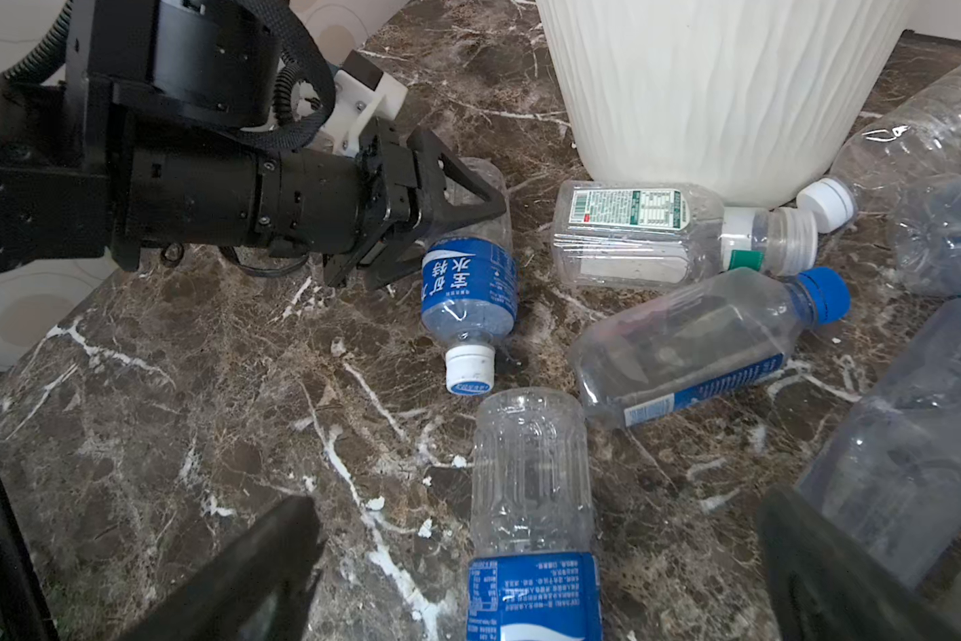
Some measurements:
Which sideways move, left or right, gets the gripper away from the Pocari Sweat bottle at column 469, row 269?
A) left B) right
B)
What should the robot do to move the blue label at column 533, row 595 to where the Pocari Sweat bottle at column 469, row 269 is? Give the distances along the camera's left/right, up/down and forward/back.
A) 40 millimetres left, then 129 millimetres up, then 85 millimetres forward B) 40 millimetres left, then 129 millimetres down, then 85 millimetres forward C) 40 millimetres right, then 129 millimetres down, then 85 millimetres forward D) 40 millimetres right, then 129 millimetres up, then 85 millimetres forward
A)
